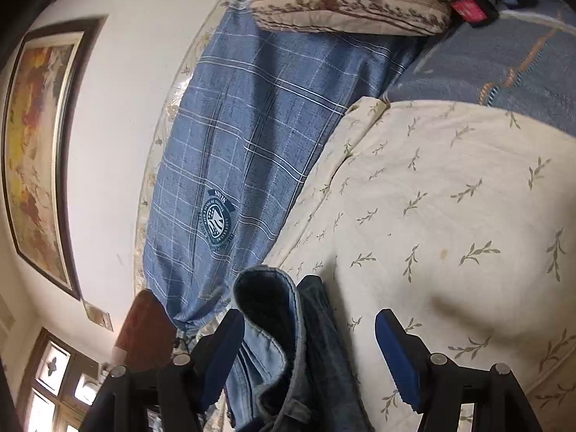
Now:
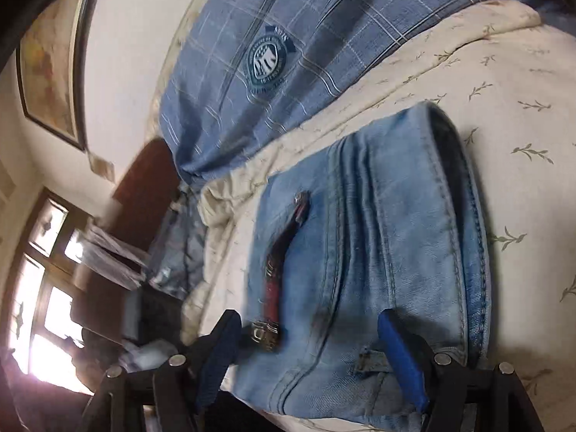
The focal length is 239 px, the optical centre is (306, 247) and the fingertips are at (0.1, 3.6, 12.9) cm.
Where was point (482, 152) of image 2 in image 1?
[339, 273]
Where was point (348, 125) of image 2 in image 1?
[284, 266]
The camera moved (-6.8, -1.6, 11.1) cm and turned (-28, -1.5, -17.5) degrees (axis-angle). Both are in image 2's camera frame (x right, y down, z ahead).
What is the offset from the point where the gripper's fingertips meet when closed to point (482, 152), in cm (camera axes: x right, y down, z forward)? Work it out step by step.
Match in image 1: (339, 273)
Lens distortion: too large to triangulate
Depth ≈ 11.8 cm
Right of the camera ≈ 11.8 cm
Down from the camera ≈ -6.4 cm
From the fingertips = (right, down, depth) − fingertips = (11.8, -6.4, 11.8) − (0.1, 3.6, 12.9) = (11.7, -10.0, -1.1) cm
Would closing now pinch that exact spot? no
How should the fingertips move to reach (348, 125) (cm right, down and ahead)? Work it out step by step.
Match in image 1: (284, 266)
Lens distortion: too large to triangulate
Depth ≈ 29.5 cm
Right of the camera ≈ 5.8 cm
Down from the camera ≈ -16.8 cm
From the fingertips = (right, down, depth) − fingertips = (5.8, -16.8, 29.5) − (0.1, 3.6, 12.9) = (5.7, -20.4, 16.6) cm
Would closing now pinch that exact spot? no
